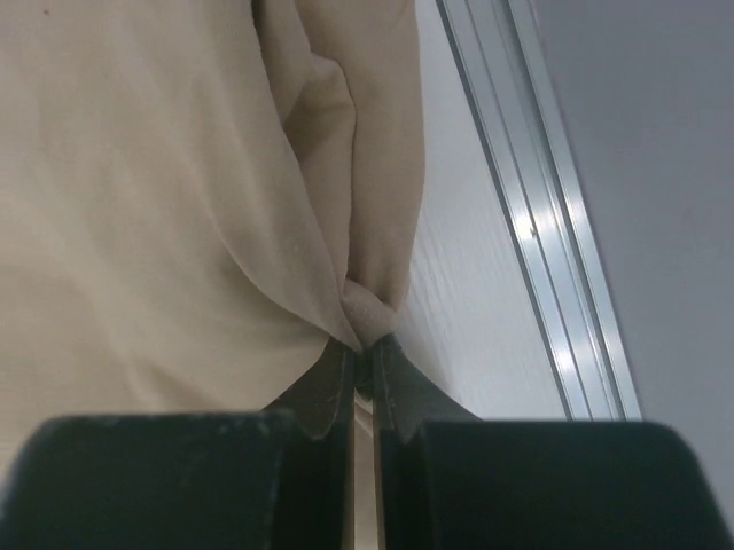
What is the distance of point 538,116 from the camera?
0.215m

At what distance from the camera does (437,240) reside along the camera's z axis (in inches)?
9.52

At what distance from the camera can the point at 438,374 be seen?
24.9cm

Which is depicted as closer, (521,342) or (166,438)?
(166,438)

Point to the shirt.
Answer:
(150, 194)

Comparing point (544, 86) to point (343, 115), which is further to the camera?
point (544, 86)

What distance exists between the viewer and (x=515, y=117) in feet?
0.737

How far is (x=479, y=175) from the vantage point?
0.238 m

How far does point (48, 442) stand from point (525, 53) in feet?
0.762

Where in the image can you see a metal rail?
(539, 217)

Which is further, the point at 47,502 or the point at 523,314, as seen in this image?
the point at 523,314

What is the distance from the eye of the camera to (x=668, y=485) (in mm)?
30

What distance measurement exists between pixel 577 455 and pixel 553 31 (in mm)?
211

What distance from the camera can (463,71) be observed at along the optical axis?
0.223 metres

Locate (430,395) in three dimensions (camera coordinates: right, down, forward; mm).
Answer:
(11, 23, 85)

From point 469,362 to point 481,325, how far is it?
0.071ft

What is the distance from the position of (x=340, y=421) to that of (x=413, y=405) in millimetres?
14

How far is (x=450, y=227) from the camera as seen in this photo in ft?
0.788

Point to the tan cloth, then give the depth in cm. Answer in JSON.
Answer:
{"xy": [368, 309], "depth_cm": 13.3}

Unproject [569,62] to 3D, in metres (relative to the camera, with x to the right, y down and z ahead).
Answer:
(0.086, -0.094, 0.194)
